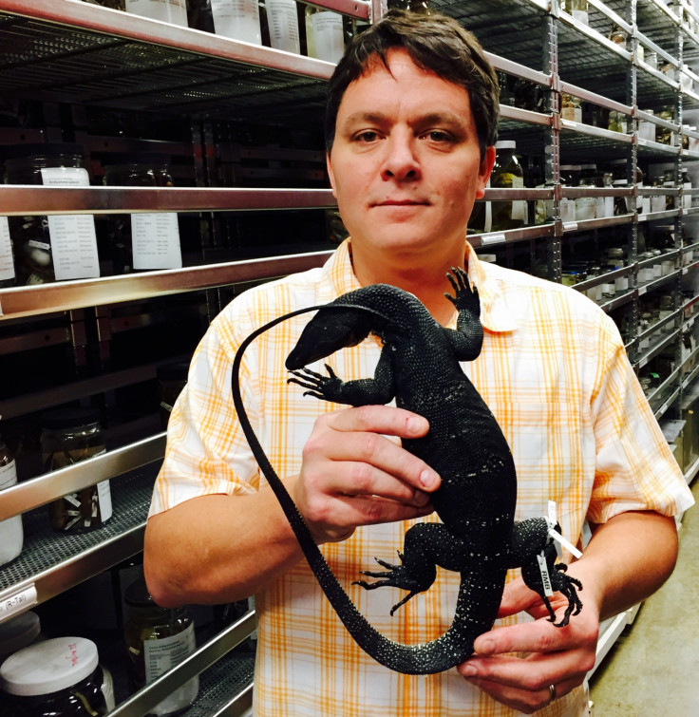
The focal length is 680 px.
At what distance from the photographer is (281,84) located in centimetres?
169

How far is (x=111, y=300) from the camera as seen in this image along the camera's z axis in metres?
1.19

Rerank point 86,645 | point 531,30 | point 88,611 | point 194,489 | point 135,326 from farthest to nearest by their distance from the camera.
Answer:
point 531,30 > point 135,326 > point 88,611 > point 86,645 > point 194,489

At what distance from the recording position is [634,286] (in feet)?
12.5

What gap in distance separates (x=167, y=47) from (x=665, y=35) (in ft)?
14.2

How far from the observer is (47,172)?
116 cm

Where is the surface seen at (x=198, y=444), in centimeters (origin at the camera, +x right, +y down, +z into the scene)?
(-22, 13, 99)

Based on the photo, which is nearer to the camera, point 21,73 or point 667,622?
point 21,73

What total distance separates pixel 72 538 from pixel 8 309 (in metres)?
0.54

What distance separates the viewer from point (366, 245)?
2.97 ft

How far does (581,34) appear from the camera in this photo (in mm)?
2963

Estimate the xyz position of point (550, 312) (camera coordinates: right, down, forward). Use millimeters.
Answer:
(318, -72, 1071)

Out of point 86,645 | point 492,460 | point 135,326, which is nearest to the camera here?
point 492,460

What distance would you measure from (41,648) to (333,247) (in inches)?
47.7

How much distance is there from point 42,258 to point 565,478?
969 mm

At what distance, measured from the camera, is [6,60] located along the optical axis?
130cm

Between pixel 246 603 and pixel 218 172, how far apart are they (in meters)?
1.27

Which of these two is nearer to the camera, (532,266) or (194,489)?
(194,489)

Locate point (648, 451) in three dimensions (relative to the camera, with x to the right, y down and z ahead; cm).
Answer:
(45, 14, 103)

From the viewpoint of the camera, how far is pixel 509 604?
720 millimetres

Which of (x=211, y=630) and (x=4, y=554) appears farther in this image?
(x=211, y=630)

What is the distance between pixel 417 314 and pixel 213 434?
1.58 feet

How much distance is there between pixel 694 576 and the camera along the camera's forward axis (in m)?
3.53
